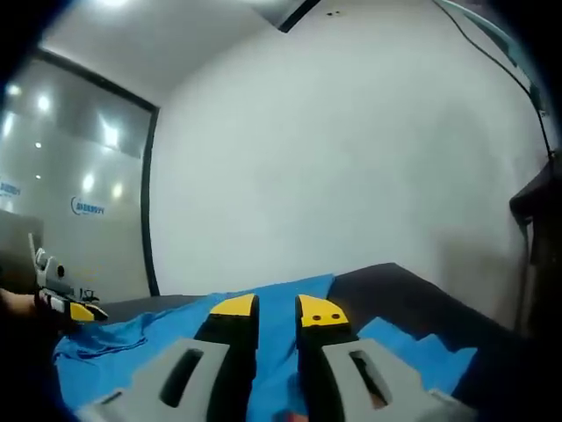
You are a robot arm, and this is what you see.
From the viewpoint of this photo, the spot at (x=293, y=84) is 73.6 cm away.
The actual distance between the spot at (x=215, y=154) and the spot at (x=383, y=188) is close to 75.8 cm.
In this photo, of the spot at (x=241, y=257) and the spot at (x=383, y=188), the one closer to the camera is the spot at (x=383, y=188).
